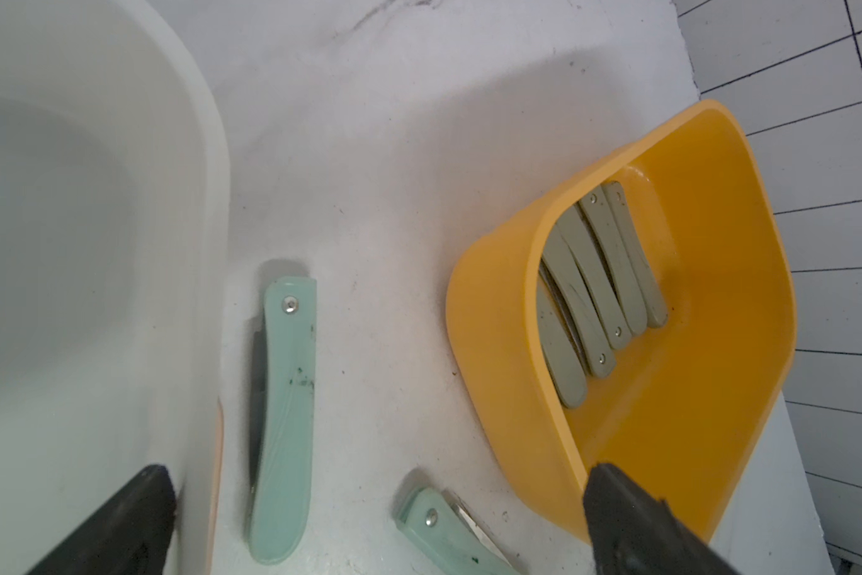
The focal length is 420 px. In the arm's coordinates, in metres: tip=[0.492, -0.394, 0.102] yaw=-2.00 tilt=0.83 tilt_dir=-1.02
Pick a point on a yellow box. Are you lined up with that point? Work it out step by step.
Yellow box: at (674, 415)
Going straight down, the gripper lands at: (274, 427)
Gap right in the image ~ 0.245 m
Gap up in the image ~ -0.017 m, after correcting for the viewing angle (in raw pixels, the point is above the landing spot)
Image right, in the arm's axes = (cos(yaw), sin(yaw)) = (cos(-2.00), sin(-2.00)) = (-0.416, -0.909)
Image up, in the arm's axes = (-sin(yaw), cos(yaw)) = (0.909, -0.416)
Move = gap right * image right + gap up * image up = 0.245 * (-0.416, -0.909) + (-0.017) * (0.909, -0.416) = (-0.117, -0.216) m
Goal = tip + move = (0.492, -0.394) + (-0.117, -0.216) = (0.375, -0.610) m
Distance to move = sqrt((-0.117)**2 + (-0.216)**2) = 0.246 m
Lined up (within 0.02 m)? 0.246 >= 0.02, so no
